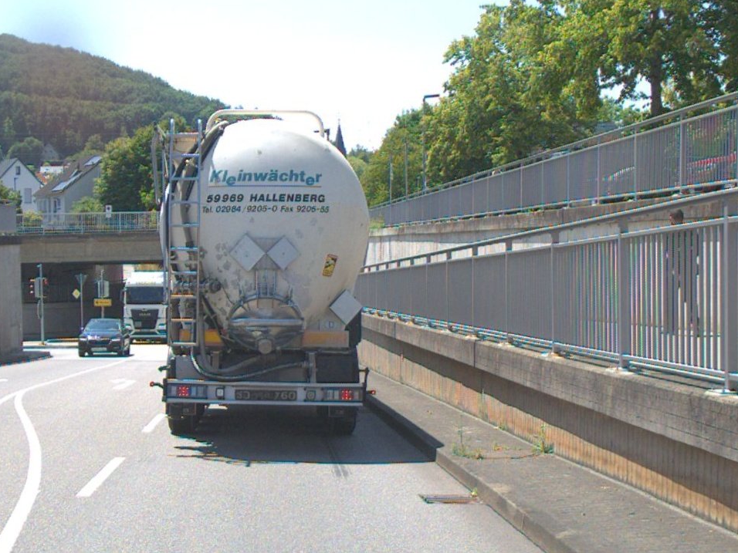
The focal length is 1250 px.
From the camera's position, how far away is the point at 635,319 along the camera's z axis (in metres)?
10.7

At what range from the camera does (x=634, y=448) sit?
10.4m

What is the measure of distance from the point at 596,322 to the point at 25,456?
630 centimetres

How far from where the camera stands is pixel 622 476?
10.7 metres

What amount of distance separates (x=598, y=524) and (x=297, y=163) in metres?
6.70

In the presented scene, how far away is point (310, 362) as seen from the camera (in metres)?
14.2

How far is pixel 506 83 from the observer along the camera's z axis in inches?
1927

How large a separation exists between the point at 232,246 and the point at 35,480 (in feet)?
12.2

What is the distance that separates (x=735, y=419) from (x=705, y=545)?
2.76 feet

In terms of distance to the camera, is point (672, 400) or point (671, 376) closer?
point (672, 400)

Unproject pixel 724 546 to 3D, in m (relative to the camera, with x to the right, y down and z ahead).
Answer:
(2.13, 1.55, 7.61)

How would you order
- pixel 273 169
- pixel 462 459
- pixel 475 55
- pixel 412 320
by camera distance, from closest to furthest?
pixel 462 459
pixel 273 169
pixel 412 320
pixel 475 55

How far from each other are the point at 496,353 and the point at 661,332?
19.2 ft

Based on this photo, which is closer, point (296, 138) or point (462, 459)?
point (462, 459)

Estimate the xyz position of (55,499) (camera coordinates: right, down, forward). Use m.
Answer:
(-2.64, 1.80, 10.32)

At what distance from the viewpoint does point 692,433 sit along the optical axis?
8.81 metres

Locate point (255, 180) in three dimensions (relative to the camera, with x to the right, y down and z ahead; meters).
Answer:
(-1.29, -1.04, 14.10)

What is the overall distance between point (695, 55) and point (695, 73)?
403 millimetres

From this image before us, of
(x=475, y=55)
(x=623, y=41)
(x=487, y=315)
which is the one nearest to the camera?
(x=487, y=315)

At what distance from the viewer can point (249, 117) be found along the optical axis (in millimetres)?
15063

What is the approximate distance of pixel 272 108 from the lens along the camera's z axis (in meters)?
14.8

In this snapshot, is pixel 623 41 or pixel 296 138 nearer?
pixel 296 138

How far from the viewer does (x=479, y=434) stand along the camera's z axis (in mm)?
14954
